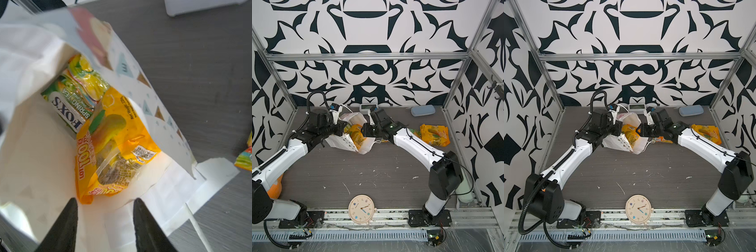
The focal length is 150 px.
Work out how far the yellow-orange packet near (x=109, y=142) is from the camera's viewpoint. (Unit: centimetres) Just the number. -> 19.8
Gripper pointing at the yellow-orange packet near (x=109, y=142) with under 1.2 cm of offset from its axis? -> nope
